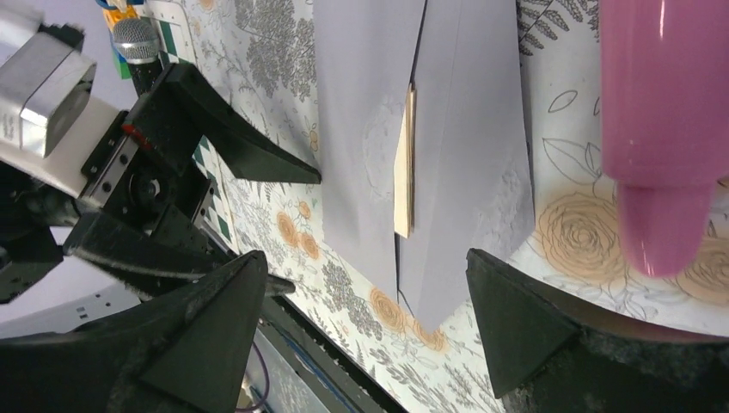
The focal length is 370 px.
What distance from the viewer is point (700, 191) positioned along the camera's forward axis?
0.338 feet

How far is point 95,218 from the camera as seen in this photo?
7.08 inches

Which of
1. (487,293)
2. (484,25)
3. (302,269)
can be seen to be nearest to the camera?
(487,293)

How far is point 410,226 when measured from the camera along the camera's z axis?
0.24m

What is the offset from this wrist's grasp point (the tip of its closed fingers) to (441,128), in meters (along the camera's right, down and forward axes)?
(0.038, -0.060, 0.041)

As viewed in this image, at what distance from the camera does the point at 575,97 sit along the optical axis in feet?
0.45

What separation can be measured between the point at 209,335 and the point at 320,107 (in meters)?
0.20

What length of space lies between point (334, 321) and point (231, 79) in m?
0.26

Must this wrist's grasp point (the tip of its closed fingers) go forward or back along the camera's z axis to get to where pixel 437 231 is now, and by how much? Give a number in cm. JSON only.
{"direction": "forward", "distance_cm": 7.2}

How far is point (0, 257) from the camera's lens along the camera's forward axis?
241 mm

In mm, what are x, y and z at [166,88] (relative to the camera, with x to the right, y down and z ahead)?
(-129, -78, 236)

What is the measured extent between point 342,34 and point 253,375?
80.3 centimetres

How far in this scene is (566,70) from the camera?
0.14m

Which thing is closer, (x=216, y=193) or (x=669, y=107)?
(x=669, y=107)

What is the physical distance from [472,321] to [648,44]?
0.560 feet

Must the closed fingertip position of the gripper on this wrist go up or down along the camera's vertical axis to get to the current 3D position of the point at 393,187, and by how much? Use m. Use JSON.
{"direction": "up", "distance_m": 0.033}

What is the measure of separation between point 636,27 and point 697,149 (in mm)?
36

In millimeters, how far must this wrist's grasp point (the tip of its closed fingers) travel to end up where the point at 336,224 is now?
158

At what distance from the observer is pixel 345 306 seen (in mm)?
351

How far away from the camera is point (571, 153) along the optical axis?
0.481ft

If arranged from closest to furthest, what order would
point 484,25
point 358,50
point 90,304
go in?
point 484,25 < point 358,50 < point 90,304

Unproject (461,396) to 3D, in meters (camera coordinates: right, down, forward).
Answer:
(0.066, 0.132, 0.263)

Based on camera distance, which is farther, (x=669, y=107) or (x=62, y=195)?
(x=62, y=195)

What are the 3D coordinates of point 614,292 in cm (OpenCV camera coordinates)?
(10.3, 3.4, 15.4)

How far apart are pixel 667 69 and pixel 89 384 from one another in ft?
0.46

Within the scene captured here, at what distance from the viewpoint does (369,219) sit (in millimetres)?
268
